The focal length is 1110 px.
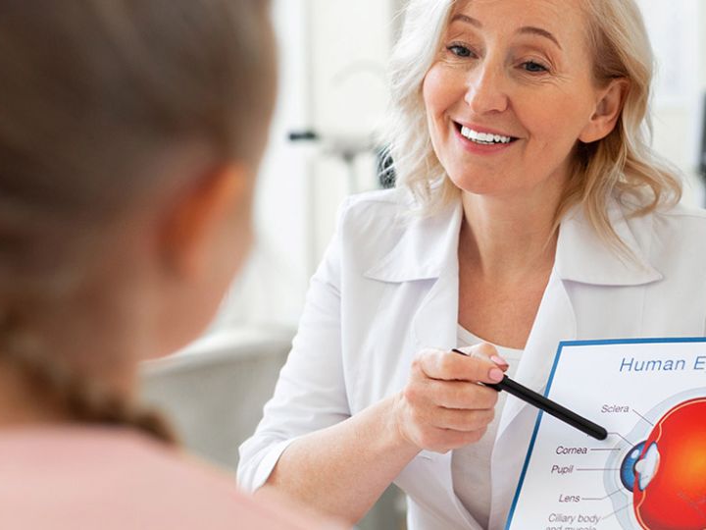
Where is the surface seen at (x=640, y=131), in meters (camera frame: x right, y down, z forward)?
(0.39, -0.18, 1.49)

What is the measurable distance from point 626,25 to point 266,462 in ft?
2.38

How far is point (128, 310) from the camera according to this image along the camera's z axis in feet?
1.82

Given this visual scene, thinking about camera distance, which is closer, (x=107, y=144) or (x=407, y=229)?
(x=107, y=144)

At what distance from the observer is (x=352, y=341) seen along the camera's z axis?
1.49m

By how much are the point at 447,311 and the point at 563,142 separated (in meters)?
0.27

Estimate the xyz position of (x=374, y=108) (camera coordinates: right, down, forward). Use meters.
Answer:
(0.06, -0.48, 3.38)

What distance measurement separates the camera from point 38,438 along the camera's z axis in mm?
537

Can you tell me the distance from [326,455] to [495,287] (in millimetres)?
333

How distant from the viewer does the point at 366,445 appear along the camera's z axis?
4.31ft

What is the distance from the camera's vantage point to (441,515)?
4.67ft

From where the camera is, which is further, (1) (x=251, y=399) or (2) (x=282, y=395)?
(1) (x=251, y=399)

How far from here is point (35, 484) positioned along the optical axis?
516mm

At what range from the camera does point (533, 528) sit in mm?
1093

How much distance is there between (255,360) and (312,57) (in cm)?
96

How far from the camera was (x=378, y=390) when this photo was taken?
1461mm

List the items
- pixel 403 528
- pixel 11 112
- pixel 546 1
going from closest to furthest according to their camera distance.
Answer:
pixel 11 112 < pixel 546 1 < pixel 403 528

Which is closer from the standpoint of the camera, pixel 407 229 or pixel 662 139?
pixel 407 229

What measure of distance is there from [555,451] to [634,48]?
0.58 metres

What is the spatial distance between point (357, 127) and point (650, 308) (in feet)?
6.93

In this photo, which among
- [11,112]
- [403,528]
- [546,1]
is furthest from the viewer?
[403,528]

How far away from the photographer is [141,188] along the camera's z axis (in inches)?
20.8

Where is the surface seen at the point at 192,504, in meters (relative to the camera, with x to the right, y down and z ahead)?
(-0.08, 0.12, 0.54)
